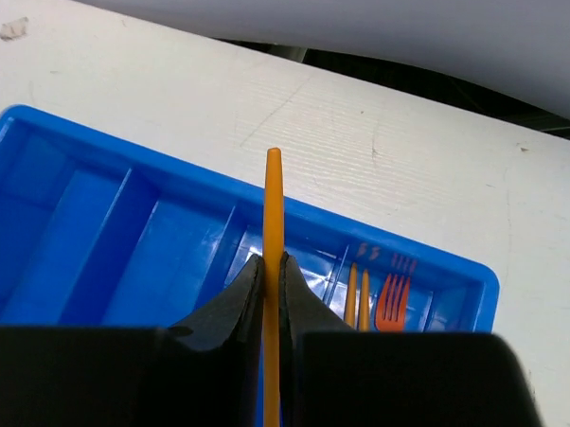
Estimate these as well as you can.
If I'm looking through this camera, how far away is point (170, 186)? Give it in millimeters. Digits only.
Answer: 281
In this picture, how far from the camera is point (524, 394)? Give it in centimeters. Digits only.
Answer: 3.1
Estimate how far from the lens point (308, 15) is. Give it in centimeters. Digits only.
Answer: 31.7
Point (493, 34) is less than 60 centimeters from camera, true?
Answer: Yes.
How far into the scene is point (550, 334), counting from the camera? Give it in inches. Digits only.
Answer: 11.2
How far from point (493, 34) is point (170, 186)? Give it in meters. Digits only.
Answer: 0.268
